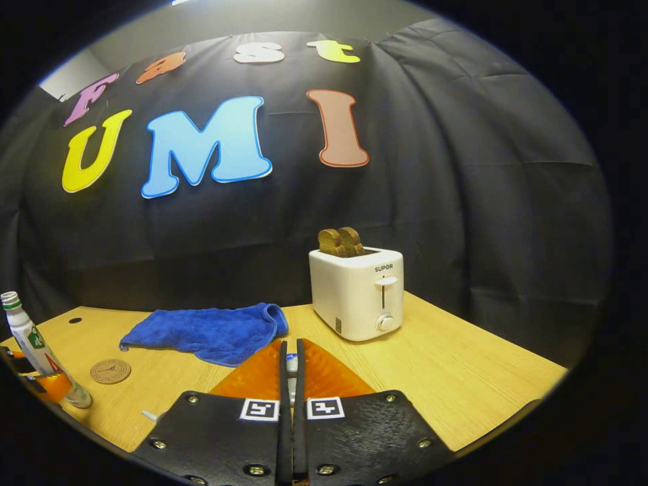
the surface at (372,335) depth value:
33 cm
nearer the camera, the surface at (116,273) or the surface at (427,345):
The surface at (427,345)
closer one (the surface at (387,200), the white toaster @ (357,291)):
The white toaster @ (357,291)
